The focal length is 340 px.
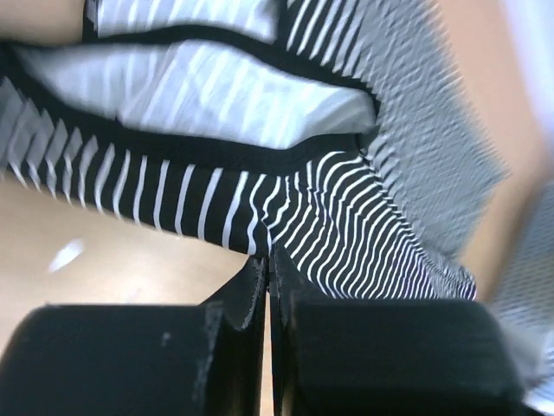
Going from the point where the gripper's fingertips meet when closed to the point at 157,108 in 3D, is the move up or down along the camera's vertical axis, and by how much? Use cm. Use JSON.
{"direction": "up", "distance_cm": 7.8}

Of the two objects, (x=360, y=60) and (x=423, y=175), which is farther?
(x=423, y=175)

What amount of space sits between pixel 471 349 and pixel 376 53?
317 millimetres

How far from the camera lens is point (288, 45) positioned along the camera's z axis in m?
0.25

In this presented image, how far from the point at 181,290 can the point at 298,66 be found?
0.19 m

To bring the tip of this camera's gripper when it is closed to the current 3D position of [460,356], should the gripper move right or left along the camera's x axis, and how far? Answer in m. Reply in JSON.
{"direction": "right", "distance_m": 0.021}

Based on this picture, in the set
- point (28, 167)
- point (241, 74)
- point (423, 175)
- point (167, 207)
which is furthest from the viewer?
point (423, 175)

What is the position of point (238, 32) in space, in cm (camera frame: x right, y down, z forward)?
(-2.6, -11.7, 22.4)

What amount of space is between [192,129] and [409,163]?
0.24 metres

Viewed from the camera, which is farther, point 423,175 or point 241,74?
point 423,175

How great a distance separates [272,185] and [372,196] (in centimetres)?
12.6

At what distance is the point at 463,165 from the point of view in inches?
16.89

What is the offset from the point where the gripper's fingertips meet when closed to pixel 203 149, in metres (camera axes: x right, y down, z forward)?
(-0.045, -0.058, 0.073)

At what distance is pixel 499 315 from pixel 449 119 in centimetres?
35.4

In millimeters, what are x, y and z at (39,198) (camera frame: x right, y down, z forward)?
(-127, -6, 179)

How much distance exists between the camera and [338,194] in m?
0.30

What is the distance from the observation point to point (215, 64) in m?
0.22

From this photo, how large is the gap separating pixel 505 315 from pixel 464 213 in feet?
0.70

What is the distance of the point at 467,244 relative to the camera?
48.1cm

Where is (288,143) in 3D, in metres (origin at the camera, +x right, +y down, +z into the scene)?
(0.008, -0.051, 0.262)

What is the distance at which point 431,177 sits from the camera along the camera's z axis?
392mm

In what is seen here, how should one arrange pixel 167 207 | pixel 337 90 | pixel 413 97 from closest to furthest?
pixel 167 207 → pixel 337 90 → pixel 413 97

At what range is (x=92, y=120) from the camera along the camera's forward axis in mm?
185

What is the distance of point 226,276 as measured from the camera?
257 millimetres

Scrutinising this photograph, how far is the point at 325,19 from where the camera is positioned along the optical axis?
0.26m

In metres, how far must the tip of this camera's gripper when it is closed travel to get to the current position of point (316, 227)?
0.14
